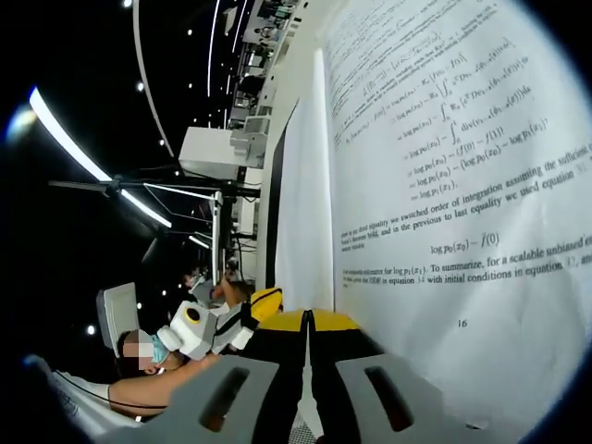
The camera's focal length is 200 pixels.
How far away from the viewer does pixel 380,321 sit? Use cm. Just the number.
6.8
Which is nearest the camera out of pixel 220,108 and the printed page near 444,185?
printed page near 444,185
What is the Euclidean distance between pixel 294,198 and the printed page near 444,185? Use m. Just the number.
0.175
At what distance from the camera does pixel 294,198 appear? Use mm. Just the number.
212
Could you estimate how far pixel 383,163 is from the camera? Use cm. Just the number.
7.5
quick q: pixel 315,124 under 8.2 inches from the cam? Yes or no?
Yes.
